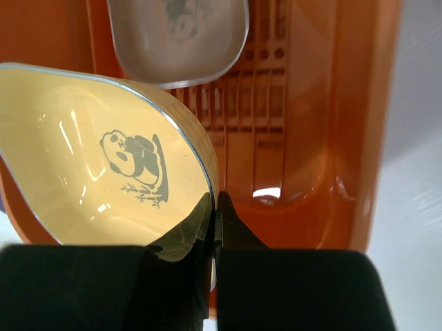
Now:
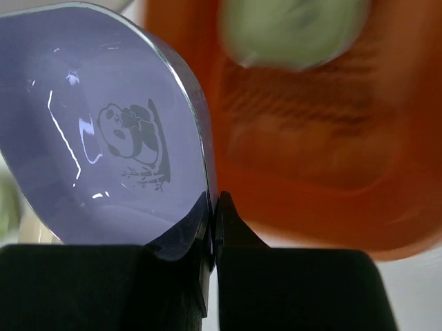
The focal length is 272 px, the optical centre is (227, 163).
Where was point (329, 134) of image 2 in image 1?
[262, 142]
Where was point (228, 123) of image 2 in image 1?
hidden
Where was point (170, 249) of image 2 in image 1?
on the gripper
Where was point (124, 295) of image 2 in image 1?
on the gripper
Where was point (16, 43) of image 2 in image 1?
out of view
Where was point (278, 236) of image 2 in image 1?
hidden
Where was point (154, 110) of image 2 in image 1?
moved
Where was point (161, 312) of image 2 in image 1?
on the gripper
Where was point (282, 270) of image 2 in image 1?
on the gripper
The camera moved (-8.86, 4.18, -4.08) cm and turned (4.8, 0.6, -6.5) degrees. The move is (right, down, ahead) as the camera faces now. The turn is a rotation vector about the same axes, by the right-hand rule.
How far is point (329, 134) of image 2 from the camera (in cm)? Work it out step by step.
In image 1: (262, 142)
Lens distortion: small
Corrected for the turn = (262, 142) rotated by (-4.8, -0.6, 6.5) degrees = (260, 169)
Disparity in x = 260 - 329 = -69 px
Pixels from centre = 260 - 227 = 33 px
Depth = (focal length * move right - pixels from centre * move ahead) / disparity = (272 * (-8.86) - 33 * (-4.08)) / (-69) = (-2409.92 - (-134.64)) / (-69) = -2275.28 / (-69) = 33.0 cm
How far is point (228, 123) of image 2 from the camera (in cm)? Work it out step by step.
In image 1: hidden, so can't triangulate
Estimated depth: about 37.4 cm
